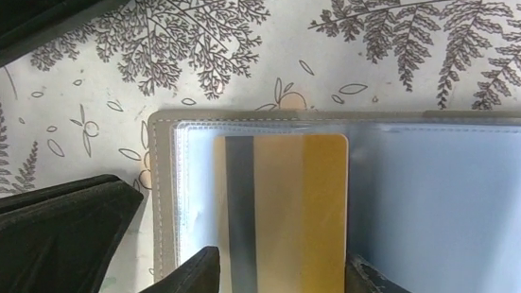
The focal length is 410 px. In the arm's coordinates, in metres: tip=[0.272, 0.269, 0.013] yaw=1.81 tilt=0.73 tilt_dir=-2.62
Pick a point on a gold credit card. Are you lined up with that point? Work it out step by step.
Gold credit card: pixel (279, 172)
Where the gripper would land, going straight down: (276, 258)
Error right in the picture ≈ 0.004 m
Error up in the picture ≈ 0.032 m
Picture right, in the arm's axes = (cos(yaw), sin(yaw)) = (cos(1.81), sin(1.81)) = (-0.237, 0.972)
Picture up, in the arm's axes = (-sin(yaw), cos(yaw)) = (-0.972, -0.237)
Move = error right · picture right + error up · picture up = 0.004 · (-0.237, 0.972) + 0.032 · (-0.972, -0.237) = (-0.032, -0.004) m
New position = tip + move = (0.272, 0.269) + (-0.032, -0.004) = (0.240, 0.265) m
Distance to move = √((-0.032)² + (-0.004)²) = 0.032 m
Lined up (within 0.02 m)? 0.032 ≥ 0.02, so no
